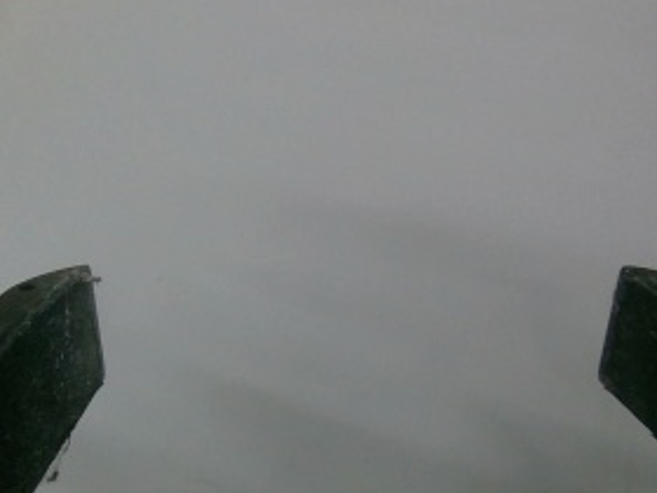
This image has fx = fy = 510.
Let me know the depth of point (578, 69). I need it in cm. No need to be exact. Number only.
19
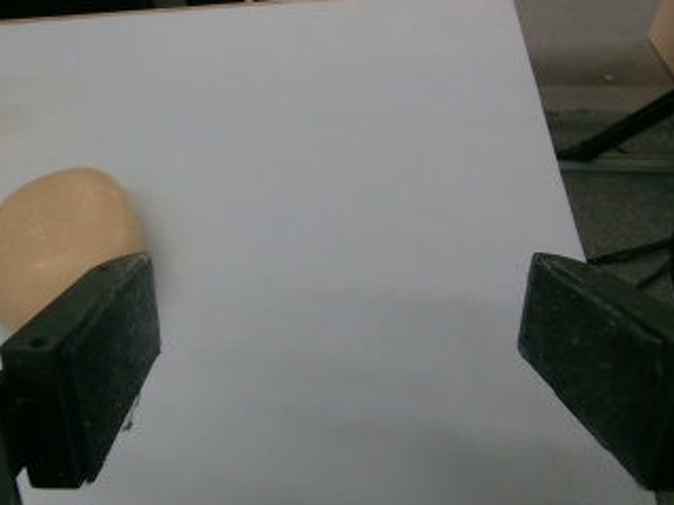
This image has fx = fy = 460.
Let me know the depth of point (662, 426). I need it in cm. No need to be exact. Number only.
7
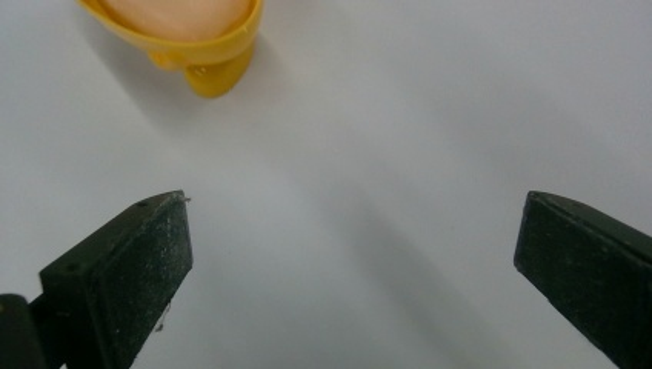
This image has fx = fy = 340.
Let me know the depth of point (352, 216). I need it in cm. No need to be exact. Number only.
16
